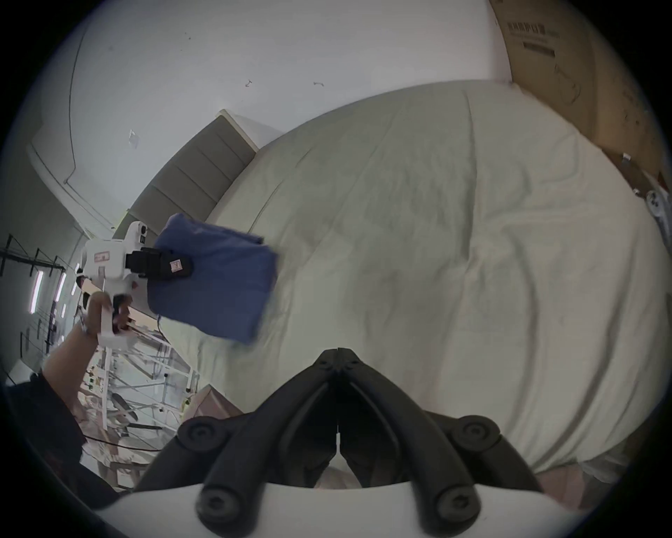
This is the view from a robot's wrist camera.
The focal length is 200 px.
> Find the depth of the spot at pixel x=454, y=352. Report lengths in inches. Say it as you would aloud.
Six inches.
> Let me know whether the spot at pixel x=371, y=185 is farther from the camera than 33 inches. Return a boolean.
False
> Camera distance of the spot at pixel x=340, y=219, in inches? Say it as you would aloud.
Thirteen inches.
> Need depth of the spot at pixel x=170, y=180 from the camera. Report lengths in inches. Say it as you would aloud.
Twenty-six inches.
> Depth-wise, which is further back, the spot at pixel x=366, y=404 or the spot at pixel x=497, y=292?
The spot at pixel x=497, y=292.
